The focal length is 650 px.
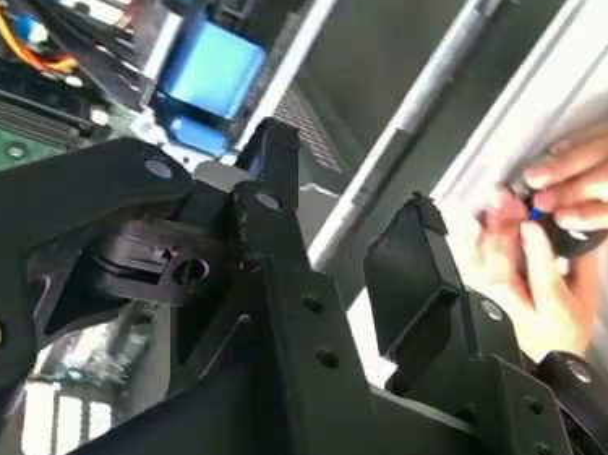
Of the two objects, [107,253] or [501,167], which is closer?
[107,253]

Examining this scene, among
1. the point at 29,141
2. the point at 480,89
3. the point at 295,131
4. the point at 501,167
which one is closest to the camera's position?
the point at 295,131

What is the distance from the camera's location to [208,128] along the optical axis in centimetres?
21.0

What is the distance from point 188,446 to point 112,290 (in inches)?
1.66

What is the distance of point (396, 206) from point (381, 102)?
0.058m

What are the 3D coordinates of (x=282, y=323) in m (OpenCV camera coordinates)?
(-0.003, 0.012, 0.082)

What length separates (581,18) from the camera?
1.341ft

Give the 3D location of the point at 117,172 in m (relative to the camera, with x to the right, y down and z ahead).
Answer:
(-0.030, -0.009, 0.102)

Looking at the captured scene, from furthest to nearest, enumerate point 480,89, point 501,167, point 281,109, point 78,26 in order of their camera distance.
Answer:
point 501,167
point 281,109
point 78,26
point 480,89

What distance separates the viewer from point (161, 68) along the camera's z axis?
20.9 cm

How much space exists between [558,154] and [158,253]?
391 mm

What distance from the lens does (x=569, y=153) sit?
43.4 cm

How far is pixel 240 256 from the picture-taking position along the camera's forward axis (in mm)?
103

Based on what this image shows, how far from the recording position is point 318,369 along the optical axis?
0.253 ft

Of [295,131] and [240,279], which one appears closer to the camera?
[240,279]

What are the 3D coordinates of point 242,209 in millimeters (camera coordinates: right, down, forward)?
(-11, -3, 112)

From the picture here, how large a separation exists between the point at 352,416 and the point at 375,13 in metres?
0.259

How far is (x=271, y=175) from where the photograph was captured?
12.8cm

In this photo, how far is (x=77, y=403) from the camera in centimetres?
44.1

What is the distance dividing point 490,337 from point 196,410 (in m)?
0.059

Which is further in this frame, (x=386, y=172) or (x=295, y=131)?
(x=386, y=172)

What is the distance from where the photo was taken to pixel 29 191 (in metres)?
0.087
